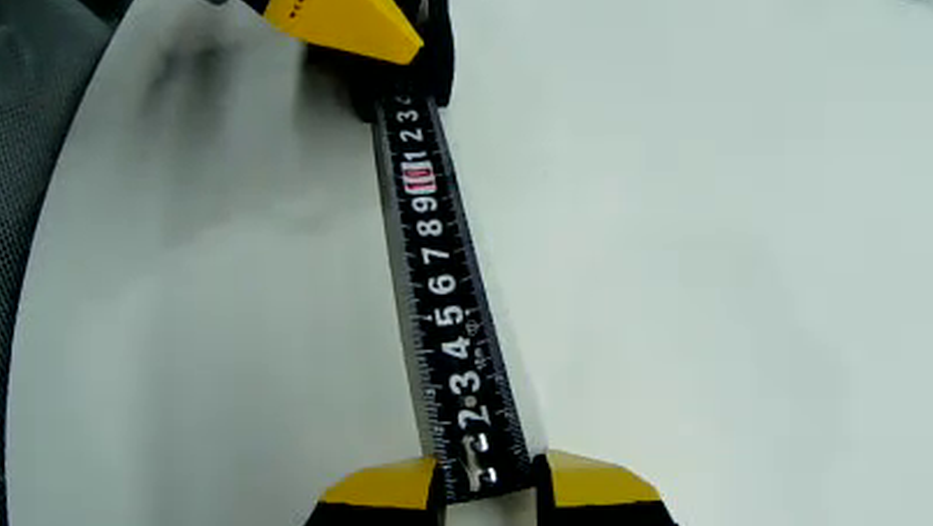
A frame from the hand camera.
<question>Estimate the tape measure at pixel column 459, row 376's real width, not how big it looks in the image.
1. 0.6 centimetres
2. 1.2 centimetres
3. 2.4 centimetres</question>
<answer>3.</answer>
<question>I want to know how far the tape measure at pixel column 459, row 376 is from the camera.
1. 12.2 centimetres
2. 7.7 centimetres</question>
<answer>1.</answer>
